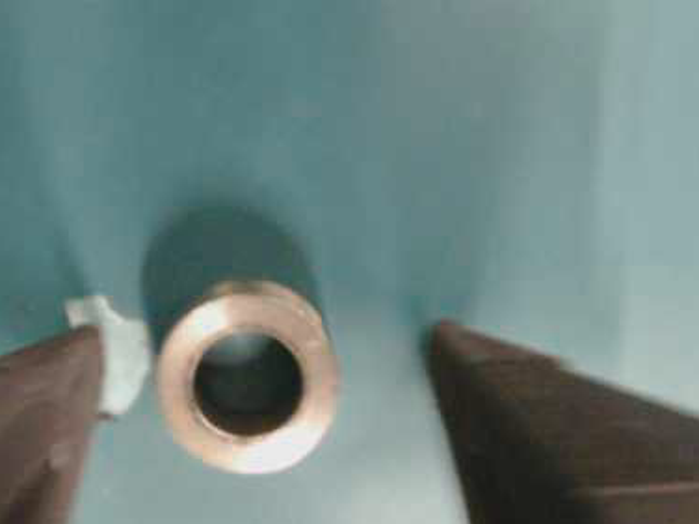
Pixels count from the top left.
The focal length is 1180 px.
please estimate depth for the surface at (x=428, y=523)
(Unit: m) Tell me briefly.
Close to 0.183 m.

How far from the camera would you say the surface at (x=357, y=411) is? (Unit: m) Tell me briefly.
The surface at (x=357, y=411) sits about 0.179 m away.

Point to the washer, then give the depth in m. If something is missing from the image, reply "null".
(x=248, y=374), 0.176 m

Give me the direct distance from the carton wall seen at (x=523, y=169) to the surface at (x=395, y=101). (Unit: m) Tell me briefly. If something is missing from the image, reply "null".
null

